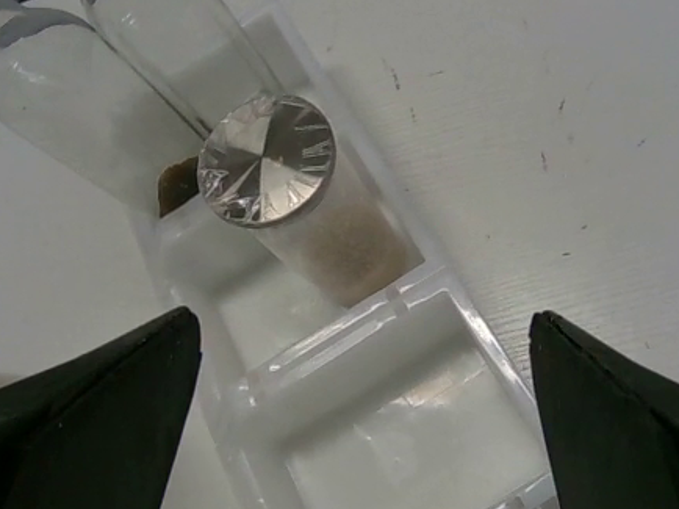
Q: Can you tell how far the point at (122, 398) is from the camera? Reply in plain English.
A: The camera is separated from the point at (122, 398) by 10.9 cm.
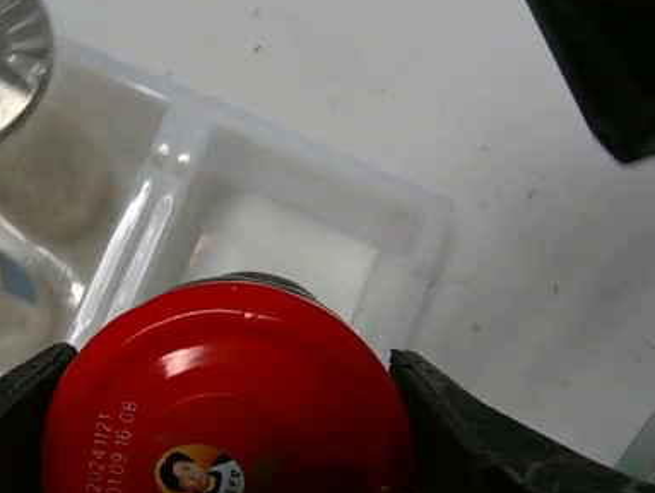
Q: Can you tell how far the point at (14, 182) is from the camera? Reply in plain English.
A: The camera is separated from the point at (14, 182) by 24.5 cm.
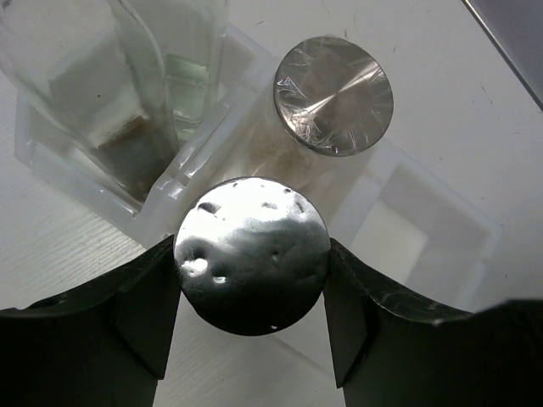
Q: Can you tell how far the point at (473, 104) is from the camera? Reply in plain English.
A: The camera is separated from the point at (473, 104) by 38.9 cm.
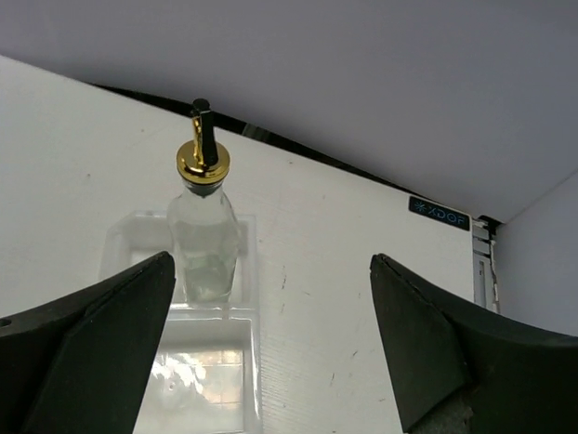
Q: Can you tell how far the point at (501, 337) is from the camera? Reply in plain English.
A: The camera is separated from the point at (501, 337) by 6.6 cm.
